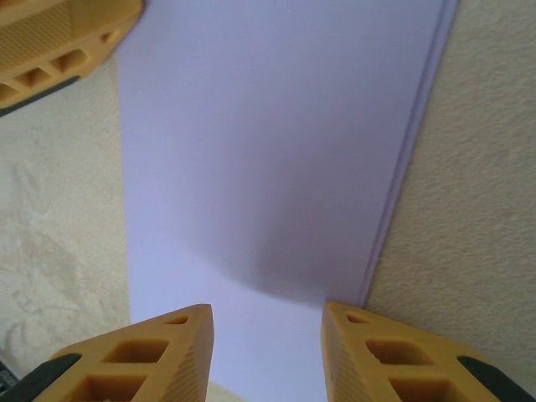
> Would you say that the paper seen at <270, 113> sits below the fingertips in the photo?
no
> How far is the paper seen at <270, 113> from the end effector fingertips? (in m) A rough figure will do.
roughly 0.06 m
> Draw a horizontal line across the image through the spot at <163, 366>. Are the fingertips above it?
yes
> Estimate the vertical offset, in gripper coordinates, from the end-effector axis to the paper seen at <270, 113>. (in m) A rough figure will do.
up: 0.05 m
